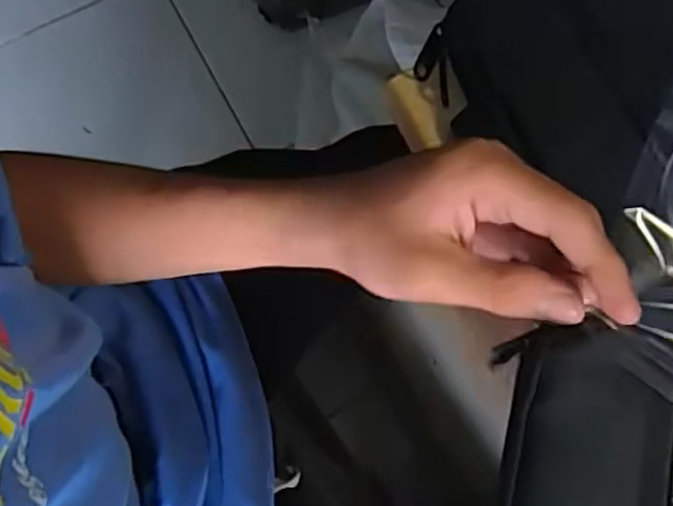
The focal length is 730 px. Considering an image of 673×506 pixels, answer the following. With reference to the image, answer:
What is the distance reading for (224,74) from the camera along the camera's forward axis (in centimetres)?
128.5

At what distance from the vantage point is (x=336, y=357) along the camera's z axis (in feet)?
2.97

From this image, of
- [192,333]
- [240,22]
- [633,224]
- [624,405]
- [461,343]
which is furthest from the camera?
[240,22]

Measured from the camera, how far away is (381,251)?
292 mm

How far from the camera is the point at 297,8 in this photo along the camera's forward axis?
1.15 m

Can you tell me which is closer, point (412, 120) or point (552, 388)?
point (552, 388)

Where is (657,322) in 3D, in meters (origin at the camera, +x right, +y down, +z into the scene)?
(0.123, 0.026, 0.282)

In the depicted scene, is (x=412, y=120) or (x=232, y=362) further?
(x=232, y=362)

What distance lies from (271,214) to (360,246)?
0.165 feet

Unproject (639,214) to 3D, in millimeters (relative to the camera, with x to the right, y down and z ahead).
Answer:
(128, -17, 309)

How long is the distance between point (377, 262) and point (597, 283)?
84 mm

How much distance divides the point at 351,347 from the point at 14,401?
0.67 m

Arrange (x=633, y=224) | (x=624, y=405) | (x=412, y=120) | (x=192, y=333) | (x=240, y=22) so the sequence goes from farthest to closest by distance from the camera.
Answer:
(x=240, y=22) > (x=192, y=333) > (x=412, y=120) > (x=633, y=224) > (x=624, y=405)

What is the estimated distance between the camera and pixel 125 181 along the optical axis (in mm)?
364

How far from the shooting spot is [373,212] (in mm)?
295

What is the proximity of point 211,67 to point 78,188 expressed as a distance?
3.179ft

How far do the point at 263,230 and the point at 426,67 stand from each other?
123 mm

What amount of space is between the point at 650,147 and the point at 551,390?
12.8cm

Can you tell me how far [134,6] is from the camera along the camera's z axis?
1.27m

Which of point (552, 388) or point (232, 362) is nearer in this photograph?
point (552, 388)

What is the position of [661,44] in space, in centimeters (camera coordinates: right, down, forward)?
(15.5, -9.9, 34.6)

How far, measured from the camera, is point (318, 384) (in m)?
0.96

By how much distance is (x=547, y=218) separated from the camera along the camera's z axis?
0.27m
